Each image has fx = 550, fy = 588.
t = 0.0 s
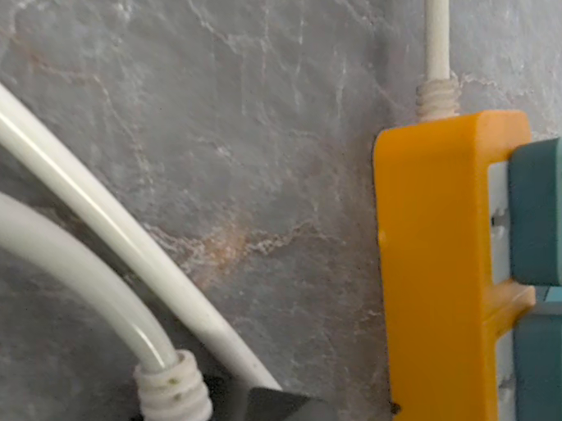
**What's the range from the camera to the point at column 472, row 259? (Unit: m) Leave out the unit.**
0.174

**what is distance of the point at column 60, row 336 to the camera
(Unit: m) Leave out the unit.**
0.095

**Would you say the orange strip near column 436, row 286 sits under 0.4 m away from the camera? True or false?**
true

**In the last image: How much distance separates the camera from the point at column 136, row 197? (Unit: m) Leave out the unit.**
0.112

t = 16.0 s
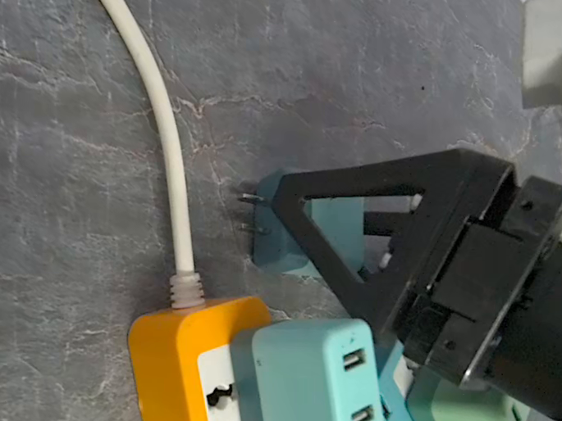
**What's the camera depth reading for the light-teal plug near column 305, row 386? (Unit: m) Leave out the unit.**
0.177

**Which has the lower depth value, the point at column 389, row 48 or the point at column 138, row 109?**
point at column 138, row 109

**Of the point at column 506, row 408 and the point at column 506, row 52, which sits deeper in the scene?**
point at column 506, row 52

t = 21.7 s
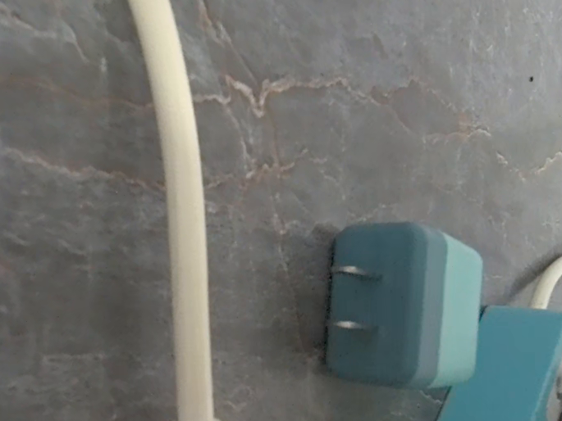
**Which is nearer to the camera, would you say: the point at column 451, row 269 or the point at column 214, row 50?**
point at column 214, row 50

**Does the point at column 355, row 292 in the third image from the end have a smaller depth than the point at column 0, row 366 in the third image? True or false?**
false

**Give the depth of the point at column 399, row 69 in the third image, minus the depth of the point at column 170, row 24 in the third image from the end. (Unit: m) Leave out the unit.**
0.078

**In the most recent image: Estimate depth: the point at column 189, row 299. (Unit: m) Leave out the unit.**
0.106

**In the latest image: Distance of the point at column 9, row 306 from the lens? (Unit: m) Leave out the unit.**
0.087

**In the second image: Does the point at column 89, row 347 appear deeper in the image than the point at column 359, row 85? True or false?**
false

